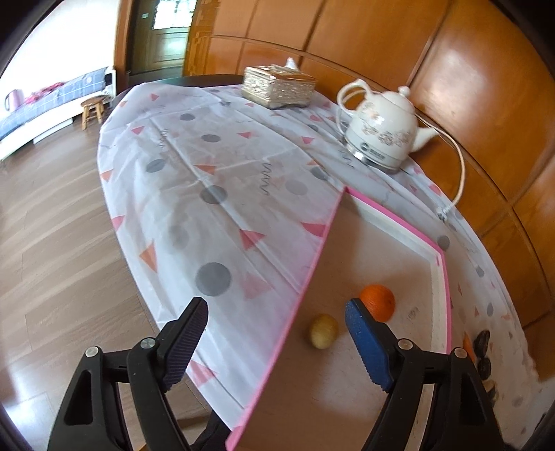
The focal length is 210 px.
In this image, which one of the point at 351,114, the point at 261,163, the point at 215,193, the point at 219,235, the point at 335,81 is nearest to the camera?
the point at 219,235

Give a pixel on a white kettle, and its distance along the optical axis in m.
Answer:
[385,128], 0.336 m

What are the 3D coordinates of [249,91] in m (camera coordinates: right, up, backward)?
(-0.069, 0.389, -0.450)

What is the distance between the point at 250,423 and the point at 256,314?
0.090m

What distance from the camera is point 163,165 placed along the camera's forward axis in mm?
241

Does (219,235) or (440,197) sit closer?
(219,235)

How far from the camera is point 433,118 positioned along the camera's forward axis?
35.2 centimetres

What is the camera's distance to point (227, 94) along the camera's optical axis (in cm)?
46.5

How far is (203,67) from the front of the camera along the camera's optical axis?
93.9cm

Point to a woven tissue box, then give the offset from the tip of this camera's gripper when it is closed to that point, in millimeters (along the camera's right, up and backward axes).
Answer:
(278, 87), offset (6, 402, -281)

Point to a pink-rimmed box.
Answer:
(315, 274)

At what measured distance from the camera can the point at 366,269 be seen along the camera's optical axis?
0.735ft

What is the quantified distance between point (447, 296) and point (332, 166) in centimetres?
27.2

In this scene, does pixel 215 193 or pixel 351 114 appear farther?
pixel 351 114

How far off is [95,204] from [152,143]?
2.712 ft

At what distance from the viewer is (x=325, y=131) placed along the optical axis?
1.433ft

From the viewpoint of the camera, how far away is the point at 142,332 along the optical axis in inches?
21.57

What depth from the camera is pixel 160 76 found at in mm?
2190

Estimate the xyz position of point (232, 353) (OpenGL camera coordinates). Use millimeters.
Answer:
(-34, -87, -148)

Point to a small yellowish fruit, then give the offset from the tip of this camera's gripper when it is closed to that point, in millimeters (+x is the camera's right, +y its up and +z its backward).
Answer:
[323, 330], offset (36, -32, -17)

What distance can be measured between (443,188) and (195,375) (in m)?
0.618
